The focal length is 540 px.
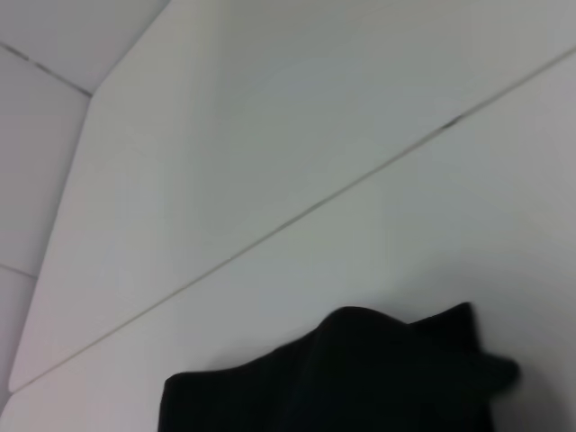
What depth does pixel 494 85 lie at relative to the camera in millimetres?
303

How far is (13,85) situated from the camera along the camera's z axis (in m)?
0.939

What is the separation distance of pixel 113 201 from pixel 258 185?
13.31 inches

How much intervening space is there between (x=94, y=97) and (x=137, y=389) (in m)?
0.709

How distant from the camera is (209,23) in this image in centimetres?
71.8

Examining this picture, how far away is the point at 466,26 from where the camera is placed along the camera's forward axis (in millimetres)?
340

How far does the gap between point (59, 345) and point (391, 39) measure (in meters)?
0.518

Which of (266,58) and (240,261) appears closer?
(240,261)

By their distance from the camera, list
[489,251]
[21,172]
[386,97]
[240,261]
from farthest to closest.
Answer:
1. [21,172]
2. [240,261]
3. [386,97]
4. [489,251]

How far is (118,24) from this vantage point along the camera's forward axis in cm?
91.9

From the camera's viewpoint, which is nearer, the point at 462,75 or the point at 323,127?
the point at 462,75

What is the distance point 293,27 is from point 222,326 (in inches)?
11.53

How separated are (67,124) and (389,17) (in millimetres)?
752

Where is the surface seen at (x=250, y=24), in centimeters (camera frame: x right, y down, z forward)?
(-4.7, -21.5, 61.0)

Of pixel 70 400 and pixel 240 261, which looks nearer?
pixel 240 261

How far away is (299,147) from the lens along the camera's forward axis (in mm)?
431

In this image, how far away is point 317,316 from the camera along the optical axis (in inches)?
13.24

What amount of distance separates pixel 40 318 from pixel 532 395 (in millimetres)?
691

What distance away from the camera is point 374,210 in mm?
336

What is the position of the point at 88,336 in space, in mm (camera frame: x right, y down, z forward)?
(-223, 129, 599)

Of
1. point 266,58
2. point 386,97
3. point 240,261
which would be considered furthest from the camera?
point 266,58

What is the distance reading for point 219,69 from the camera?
0.629m

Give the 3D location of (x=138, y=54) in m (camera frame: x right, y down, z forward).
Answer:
(-0.261, -0.275, 0.926)
